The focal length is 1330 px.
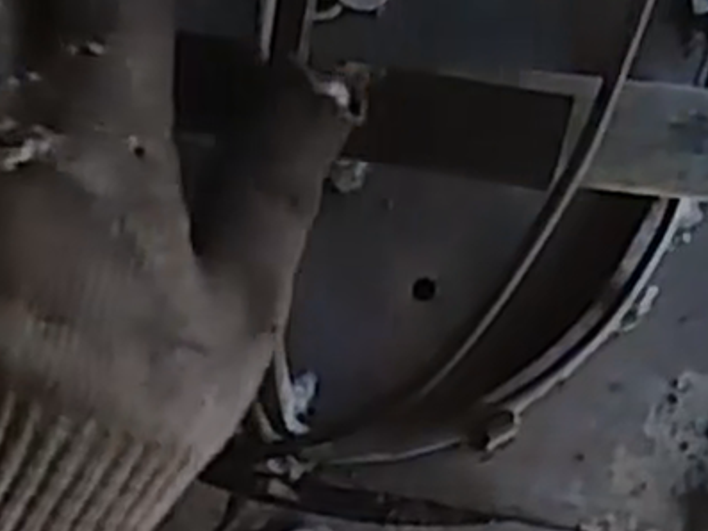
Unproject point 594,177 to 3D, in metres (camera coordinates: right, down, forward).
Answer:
(0.071, -0.026, 0.389)

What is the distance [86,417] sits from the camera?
0.282 meters

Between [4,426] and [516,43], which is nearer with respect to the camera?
[4,426]

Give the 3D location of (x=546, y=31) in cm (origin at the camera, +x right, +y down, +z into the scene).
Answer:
(6.7, -8.1, 46.2)

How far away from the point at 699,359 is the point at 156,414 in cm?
21.2

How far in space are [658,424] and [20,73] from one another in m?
0.237

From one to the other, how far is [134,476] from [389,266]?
178 millimetres

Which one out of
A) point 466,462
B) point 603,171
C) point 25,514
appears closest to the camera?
point 25,514

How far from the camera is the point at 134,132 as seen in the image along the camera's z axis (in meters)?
0.290

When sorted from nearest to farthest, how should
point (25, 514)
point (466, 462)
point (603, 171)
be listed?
point (25, 514) < point (603, 171) < point (466, 462)

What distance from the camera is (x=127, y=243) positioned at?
28.5 cm

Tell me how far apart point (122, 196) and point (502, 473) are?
0.649 feet

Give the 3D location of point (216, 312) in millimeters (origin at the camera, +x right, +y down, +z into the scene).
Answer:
(-30, 10, 296)

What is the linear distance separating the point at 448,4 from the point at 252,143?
0.551 ft

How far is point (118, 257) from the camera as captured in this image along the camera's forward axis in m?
0.284

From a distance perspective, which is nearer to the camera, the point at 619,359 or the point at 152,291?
the point at 152,291

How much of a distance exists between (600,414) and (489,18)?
0.463 ft

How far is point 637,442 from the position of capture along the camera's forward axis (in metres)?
0.430

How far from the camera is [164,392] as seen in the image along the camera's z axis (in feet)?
0.947

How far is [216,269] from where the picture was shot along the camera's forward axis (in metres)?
0.300

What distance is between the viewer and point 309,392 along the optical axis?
43.6 cm

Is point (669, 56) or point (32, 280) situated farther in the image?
point (669, 56)

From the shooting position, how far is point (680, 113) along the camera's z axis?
1.220 ft
